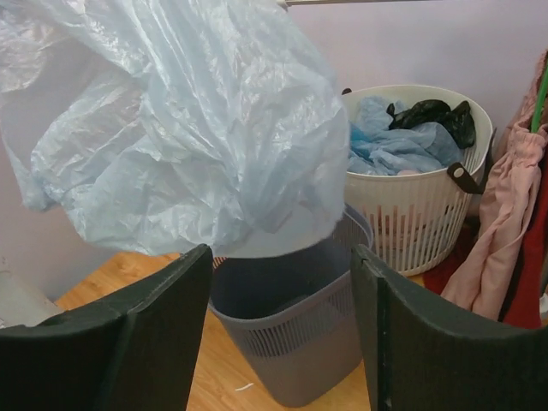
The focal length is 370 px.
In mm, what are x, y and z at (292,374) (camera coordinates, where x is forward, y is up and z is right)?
(536, -247, 28)

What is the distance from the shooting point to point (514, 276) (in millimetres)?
398

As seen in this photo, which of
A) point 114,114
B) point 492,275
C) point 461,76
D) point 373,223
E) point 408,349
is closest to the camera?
point 408,349

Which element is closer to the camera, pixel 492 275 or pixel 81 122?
pixel 81 122

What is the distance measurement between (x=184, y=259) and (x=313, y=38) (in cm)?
85.7

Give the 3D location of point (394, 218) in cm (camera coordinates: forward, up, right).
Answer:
(62.3, -2.3, 20.8)

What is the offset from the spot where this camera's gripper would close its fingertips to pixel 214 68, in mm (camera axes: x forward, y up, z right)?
(93, 108, -41)

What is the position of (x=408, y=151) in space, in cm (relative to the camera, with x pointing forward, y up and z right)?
(72.9, 11.0, 27.2)

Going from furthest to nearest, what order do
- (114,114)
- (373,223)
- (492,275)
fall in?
(373,223), (492,275), (114,114)

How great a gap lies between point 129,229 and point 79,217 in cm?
4.1

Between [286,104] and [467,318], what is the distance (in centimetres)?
19.3

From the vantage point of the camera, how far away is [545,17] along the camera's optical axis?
0.571m

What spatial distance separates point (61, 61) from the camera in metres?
0.284

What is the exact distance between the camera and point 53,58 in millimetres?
284

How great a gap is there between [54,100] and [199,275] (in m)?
0.240

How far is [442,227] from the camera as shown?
65.2cm

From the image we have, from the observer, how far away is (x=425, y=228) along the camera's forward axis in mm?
640

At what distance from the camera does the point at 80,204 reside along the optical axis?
0.285 metres

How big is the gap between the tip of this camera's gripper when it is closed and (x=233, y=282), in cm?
47.5

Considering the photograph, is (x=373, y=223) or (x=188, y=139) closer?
(x=188, y=139)

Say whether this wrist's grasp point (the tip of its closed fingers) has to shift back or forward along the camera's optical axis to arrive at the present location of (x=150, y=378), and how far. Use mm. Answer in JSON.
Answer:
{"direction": "back", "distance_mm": 61}

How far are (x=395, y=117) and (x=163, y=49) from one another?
0.627m

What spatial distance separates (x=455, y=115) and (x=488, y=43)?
137mm

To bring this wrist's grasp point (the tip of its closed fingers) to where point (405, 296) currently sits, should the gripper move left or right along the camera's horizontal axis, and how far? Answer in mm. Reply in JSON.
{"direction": "right", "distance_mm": 29}

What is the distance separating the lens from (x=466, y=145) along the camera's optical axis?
2.293ft

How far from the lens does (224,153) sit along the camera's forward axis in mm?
235

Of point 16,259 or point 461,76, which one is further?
point 16,259
